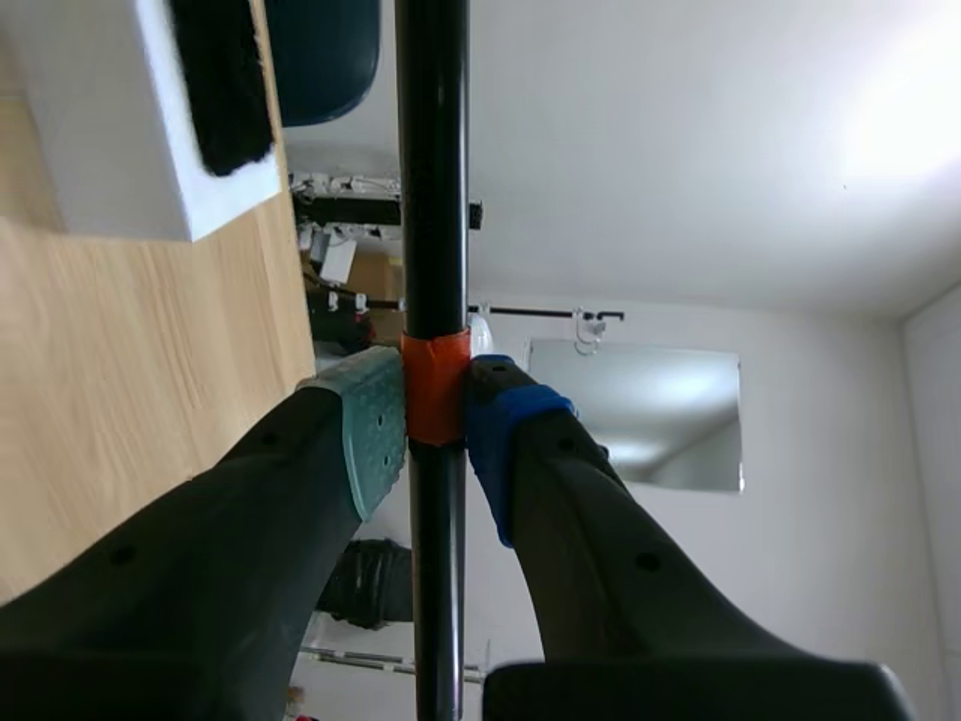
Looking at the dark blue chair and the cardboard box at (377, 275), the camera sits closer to the dark blue chair.
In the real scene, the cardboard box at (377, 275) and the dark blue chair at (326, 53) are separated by 1917 millimetres, point to point.
